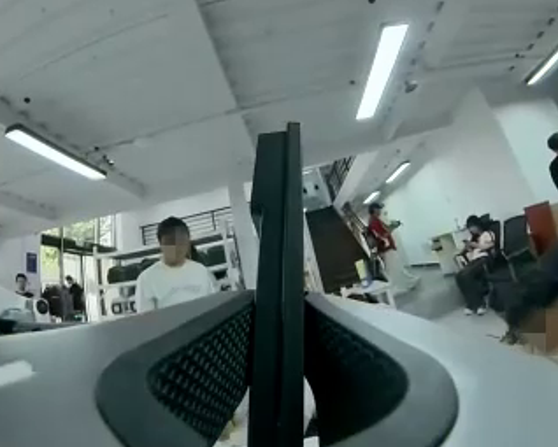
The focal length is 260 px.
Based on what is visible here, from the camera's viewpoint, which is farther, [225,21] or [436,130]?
[436,130]

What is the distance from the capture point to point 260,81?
2216 millimetres

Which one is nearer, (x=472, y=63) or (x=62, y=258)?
(x=472, y=63)

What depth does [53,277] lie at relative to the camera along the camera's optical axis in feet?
18.52

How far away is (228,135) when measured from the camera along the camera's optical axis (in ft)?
10.10

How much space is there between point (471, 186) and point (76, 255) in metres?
9.05

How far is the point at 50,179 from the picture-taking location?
3025 millimetres

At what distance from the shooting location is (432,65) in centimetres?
210.7

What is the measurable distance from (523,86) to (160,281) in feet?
16.20

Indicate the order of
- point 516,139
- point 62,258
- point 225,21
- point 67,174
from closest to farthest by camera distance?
point 225,21, point 516,139, point 67,174, point 62,258

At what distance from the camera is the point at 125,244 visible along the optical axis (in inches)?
250.23

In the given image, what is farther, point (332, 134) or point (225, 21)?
point (332, 134)

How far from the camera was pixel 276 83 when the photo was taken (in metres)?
2.29

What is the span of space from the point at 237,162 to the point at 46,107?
101.93 inches

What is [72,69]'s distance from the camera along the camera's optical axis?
4.945ft

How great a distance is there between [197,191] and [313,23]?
298.4 cm

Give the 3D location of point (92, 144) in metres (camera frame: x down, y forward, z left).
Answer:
(-0.802, 2.552, 2.119)

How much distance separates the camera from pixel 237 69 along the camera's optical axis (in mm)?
1998

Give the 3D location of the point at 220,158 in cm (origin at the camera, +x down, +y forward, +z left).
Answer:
(-90.3, 363.5, 84.1)

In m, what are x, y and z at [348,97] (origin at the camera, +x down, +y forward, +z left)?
(-1.432, 2.755, -0.806)

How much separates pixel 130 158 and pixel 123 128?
0.69 m

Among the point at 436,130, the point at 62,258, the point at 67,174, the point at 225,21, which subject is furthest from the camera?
the point at 62,258

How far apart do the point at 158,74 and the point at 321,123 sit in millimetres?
2122
